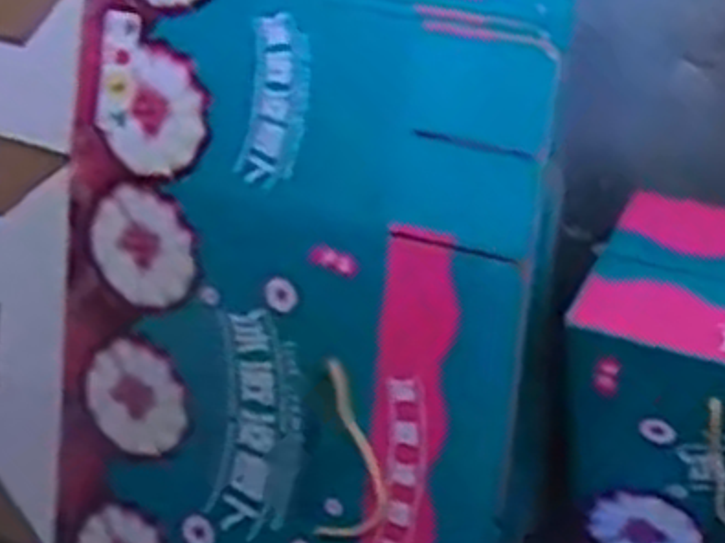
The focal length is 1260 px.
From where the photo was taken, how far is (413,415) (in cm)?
86.4

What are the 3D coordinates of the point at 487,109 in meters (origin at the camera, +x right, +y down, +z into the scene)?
(0.079, -0.103, 0.793)

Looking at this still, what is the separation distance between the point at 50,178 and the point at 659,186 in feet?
1.525

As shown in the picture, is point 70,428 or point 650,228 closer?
point 650,228

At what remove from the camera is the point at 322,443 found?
911 millimetres

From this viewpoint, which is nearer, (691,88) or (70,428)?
(691,88)

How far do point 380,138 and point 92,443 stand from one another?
14.86 inches

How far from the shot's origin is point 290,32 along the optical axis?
2.783 ft

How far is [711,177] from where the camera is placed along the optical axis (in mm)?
940

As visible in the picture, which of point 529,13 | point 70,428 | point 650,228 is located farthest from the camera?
point 70,428

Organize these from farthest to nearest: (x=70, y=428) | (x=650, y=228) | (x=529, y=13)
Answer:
(x=70, y=428), (x=650, y=228), (x=529, y=13)

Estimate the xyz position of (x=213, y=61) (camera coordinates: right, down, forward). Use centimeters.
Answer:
(-10.1, -14.6, 89.0)

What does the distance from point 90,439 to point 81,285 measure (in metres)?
0.135

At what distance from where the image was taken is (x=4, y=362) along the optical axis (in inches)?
42.00

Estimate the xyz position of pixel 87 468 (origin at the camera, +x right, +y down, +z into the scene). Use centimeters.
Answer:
(-21.6, 15.7, 103.6)

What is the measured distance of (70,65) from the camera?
97.0 cm

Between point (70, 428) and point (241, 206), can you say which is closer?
point (241, 206)

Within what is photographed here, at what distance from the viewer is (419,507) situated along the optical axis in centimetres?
89.2

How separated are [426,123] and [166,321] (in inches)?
10.90

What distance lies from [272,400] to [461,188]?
225 mm

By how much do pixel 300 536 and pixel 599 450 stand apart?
23.2 cm

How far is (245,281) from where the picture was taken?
900mm

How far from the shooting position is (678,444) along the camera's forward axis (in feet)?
2.709
